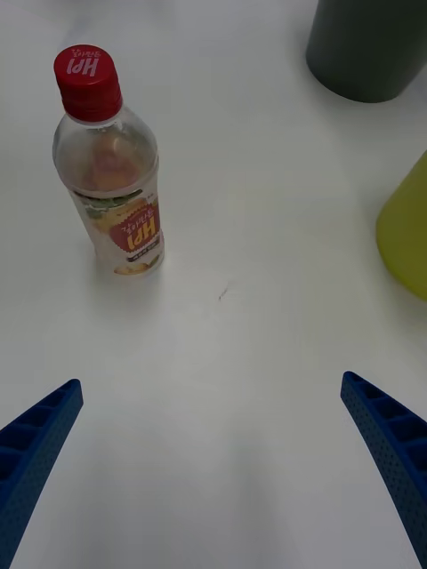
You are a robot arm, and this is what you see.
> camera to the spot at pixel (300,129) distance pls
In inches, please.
17.6in
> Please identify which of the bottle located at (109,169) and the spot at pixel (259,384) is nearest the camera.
The bottle located at (109,169)
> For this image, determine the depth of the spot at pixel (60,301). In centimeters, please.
33.1cm
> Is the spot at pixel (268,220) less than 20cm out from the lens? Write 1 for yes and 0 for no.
0
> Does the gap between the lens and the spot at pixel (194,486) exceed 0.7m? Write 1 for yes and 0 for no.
0
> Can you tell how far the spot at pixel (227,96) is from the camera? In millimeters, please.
453mm
